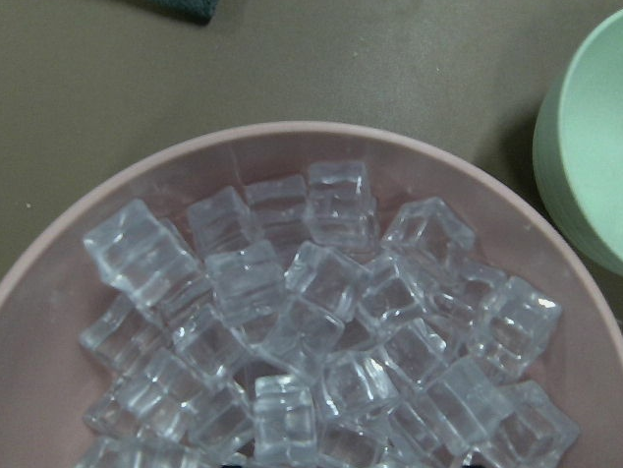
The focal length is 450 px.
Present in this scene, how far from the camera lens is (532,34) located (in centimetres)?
25.9

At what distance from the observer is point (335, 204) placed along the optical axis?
158mm

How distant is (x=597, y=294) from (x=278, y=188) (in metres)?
0.109

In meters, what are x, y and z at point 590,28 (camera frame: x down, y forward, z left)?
(-0.121, 0.264, -0.163)

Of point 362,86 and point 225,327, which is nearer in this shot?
point 225,327

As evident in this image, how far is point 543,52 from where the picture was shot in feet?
0.848

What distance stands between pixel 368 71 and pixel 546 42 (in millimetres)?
108

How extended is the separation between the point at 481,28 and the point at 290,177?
0.556 ft

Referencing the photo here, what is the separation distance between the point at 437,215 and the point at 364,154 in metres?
0.036

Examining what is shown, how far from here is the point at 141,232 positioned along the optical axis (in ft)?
0.451

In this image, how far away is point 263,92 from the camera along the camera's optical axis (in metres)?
0.239

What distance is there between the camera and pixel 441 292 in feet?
0.549

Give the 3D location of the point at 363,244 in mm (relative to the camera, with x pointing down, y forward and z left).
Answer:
(4, 163, -18)

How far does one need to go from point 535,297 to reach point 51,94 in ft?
0.778

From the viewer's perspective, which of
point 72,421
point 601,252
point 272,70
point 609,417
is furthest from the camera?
point 272,70

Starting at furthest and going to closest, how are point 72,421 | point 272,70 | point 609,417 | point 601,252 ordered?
point 272,70 → point 601,252 → point 72,421 → point 609,417

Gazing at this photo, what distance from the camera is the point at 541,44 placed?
10.20 inches

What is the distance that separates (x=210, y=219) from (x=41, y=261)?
54 mm

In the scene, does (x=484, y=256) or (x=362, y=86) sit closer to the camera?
(x=484, y=256)

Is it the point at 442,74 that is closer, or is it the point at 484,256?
the point at 484,256

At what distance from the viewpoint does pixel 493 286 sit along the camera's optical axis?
16.3 centimetres

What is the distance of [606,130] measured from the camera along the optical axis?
24.9 centimetres

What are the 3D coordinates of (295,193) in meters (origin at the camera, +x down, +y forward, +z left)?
(-0.015, 0.164, 0.006)
